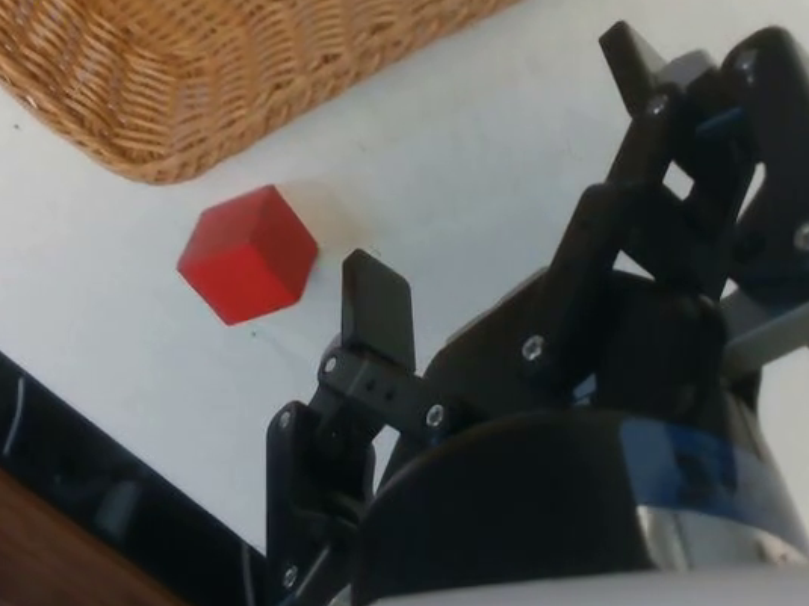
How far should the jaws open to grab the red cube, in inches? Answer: 2.7
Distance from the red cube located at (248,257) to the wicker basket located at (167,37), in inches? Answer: 4.4
